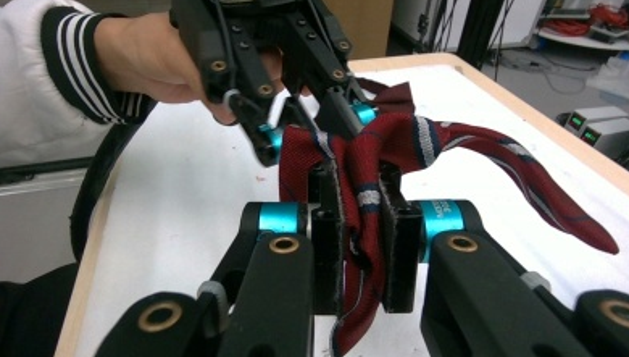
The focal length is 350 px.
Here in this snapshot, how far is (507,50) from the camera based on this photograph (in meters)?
2.390

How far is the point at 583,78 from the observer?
2094 millimetres

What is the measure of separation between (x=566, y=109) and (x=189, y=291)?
2130mm

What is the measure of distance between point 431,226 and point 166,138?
15.88 inches

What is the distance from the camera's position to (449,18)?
3.855 ft

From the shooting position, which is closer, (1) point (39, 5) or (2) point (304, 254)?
(2) point (304, 254)

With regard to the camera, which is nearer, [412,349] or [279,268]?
[279,268]

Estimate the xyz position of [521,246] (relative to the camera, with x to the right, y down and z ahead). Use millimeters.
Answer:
(181, 59, 304)

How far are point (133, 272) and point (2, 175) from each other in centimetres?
156.5

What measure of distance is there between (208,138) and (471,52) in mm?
1207

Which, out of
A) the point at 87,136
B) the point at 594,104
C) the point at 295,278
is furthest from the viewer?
the point at 594,104

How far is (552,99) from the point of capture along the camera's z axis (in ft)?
6.154

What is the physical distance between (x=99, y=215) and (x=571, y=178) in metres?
0.485

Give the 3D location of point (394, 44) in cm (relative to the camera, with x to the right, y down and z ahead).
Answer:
(51.0, -85.8, 222.9)

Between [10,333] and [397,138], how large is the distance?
0.455 m

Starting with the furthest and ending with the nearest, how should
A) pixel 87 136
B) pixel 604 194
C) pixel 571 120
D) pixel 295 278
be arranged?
pixel 571 120 → pixel 604 194 → pixel 87 136 → pixel 295 278

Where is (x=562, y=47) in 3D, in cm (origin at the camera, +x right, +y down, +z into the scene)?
(175.8, -92.9, 245.8)

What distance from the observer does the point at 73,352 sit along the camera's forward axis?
0.767 ft

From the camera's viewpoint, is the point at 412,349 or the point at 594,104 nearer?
the point at 412,349

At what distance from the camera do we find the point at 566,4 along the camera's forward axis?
247.8cm

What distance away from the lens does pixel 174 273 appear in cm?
28.1

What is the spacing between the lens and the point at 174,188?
357mm

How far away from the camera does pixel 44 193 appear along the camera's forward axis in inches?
53.90
